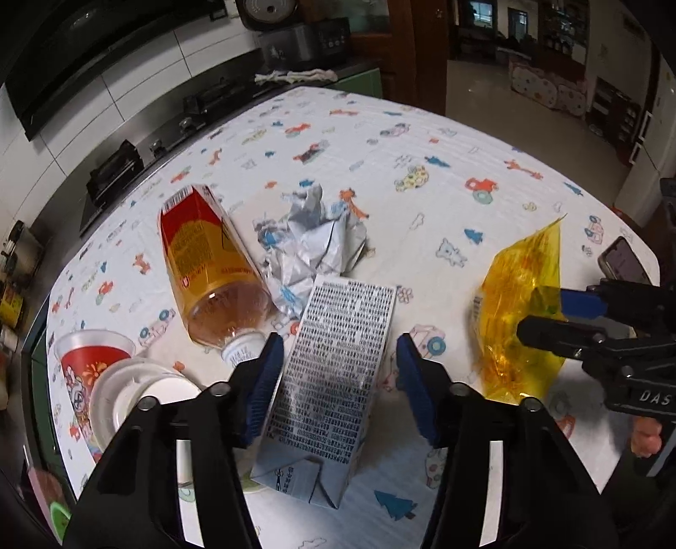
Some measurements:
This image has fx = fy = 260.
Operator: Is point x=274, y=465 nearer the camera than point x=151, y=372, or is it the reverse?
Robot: point x=274, y=465
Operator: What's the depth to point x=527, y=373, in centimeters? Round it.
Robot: 12 cm
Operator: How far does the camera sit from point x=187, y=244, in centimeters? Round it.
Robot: 16 cm
